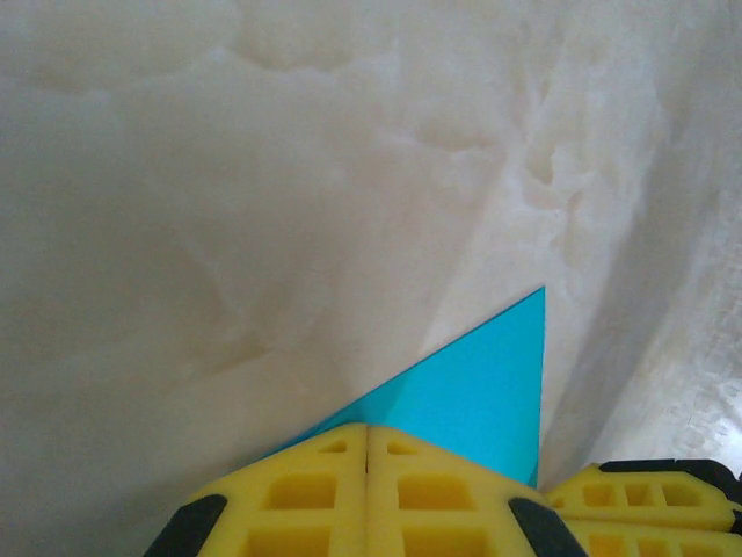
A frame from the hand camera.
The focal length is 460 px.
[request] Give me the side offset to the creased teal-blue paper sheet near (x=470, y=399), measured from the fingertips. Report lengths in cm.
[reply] 2.7 cm right.
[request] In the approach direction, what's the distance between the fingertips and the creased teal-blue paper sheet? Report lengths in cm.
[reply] 2.4 cm.
